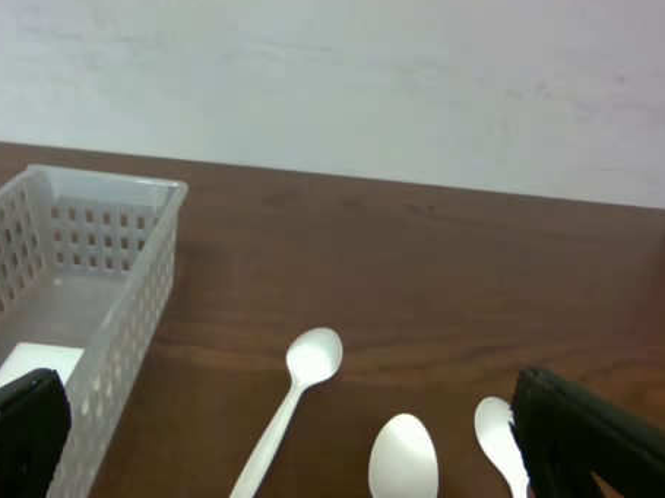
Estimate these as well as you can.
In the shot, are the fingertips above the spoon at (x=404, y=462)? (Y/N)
Y.

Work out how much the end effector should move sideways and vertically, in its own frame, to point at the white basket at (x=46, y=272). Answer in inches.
Left 7.5 inches, then down 4.6 inches.

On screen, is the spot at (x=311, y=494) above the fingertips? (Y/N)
N.

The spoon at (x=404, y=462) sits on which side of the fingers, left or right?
Right.

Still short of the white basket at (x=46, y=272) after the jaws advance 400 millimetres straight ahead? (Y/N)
N.

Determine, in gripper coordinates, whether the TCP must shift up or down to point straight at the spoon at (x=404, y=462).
Down.

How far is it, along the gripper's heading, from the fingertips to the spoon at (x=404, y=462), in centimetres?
11.8 centimetres.

